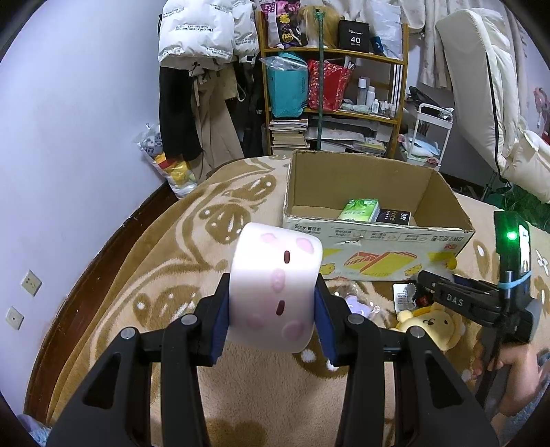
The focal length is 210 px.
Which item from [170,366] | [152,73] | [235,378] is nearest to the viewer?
[170,366]

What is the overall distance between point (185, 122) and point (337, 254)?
91.4cm

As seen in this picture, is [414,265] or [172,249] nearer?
[414,265]

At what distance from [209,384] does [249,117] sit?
1.171 meters

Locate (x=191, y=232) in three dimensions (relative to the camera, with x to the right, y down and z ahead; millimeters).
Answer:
(-145, 14, 366)

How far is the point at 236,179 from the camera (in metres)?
0.485

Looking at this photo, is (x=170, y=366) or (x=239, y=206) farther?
(x=239, y=206)

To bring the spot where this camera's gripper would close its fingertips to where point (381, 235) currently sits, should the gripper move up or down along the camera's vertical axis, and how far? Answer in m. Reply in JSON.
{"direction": "up", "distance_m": 0.024}

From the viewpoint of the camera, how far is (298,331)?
0.102 m

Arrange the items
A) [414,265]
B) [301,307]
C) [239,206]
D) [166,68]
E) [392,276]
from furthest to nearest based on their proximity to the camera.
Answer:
[166,68]
[239,206]
[392,276]
[414,265]
[301,307]

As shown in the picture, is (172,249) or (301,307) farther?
(172,249)

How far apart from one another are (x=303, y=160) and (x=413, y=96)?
34.61 inches

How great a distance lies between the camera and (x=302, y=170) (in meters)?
0.312

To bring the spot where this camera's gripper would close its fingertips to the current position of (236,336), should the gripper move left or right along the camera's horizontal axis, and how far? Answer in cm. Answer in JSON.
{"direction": "left", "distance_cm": 1.9}

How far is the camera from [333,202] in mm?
347

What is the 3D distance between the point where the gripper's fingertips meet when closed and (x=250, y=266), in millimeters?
30

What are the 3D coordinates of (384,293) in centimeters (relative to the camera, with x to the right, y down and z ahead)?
(15.3, 9.5, 25.0)

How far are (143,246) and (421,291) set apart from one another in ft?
1.732

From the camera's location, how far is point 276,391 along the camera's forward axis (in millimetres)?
175

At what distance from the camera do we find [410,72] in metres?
0.796

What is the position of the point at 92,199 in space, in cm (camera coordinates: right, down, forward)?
(-83.1, -11.6, 72.0)

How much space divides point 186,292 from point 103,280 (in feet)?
2.946

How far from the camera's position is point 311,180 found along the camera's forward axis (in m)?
0.322

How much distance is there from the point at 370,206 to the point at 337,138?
2.766 ft

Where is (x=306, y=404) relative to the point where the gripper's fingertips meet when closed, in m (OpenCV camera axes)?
(0.036, 0.155, 0.031)

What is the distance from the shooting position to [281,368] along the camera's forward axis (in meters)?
0.196

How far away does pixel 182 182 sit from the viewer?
105.1 centimetres
